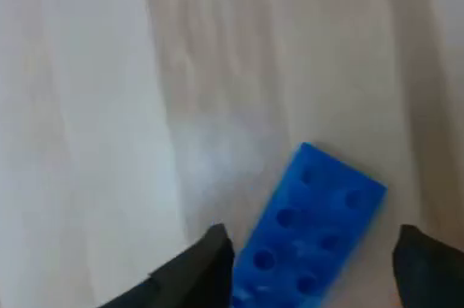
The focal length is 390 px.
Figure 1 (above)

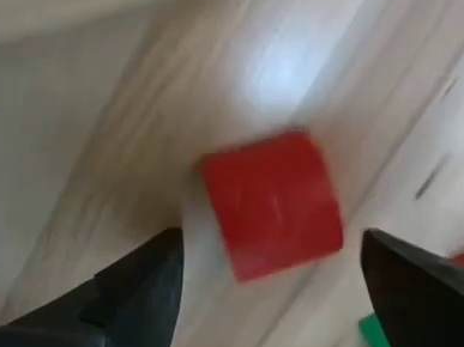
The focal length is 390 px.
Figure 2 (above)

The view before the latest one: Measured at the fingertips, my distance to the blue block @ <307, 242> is 1.4 cm.
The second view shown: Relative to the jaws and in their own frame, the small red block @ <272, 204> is 0.2 cm to the left, 1.5 cm up and 0.6 cm back.
